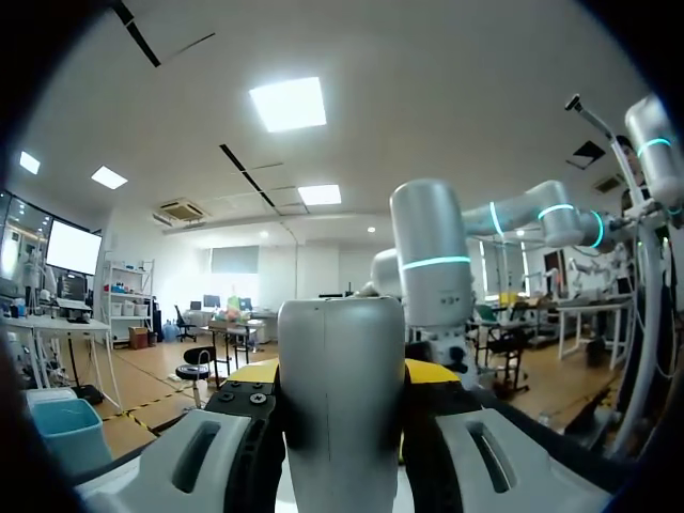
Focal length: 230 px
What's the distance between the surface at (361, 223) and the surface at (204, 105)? 3.54 m
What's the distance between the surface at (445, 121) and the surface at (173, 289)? 5.94 m
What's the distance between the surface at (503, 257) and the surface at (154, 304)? 7.60 m
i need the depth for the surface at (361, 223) 4.45 m
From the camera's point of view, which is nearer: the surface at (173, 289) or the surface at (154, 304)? The surface at (154, 304)
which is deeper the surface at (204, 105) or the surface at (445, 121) The surface at (445, 121)
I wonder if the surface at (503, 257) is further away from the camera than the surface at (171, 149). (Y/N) Y
